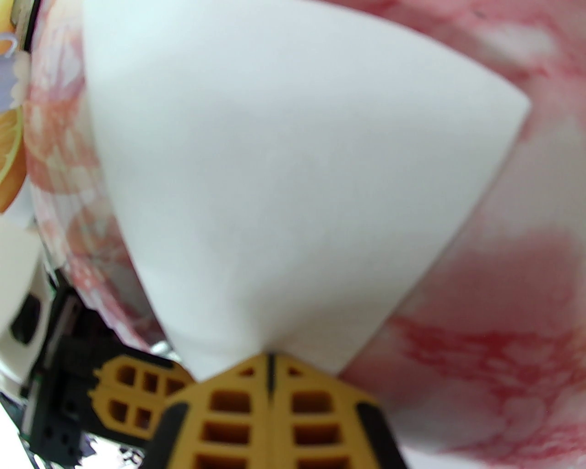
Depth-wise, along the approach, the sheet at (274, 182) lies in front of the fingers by 0.7 centimeters.
